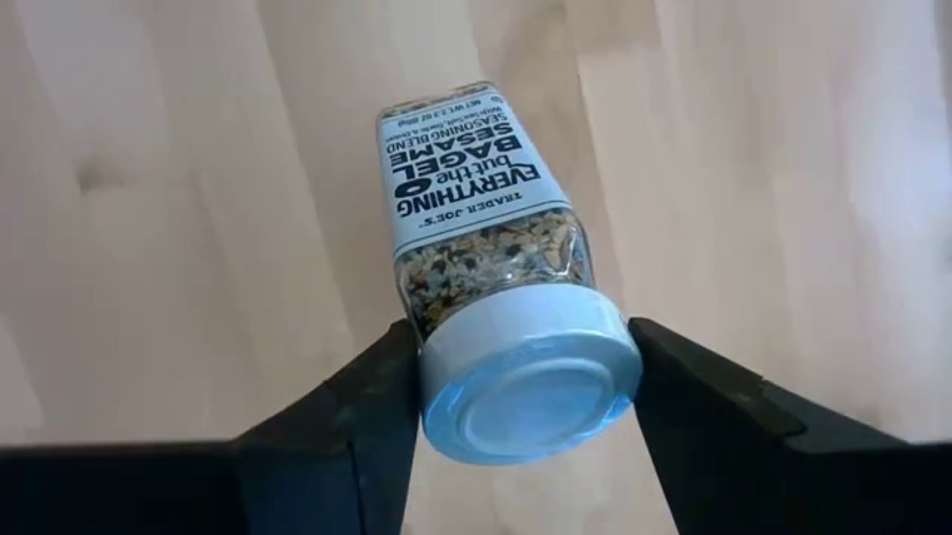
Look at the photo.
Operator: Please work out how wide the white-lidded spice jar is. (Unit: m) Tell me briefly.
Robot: Probably around 0.038 m.
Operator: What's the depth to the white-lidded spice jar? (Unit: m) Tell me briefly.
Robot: 0.079 m or so.
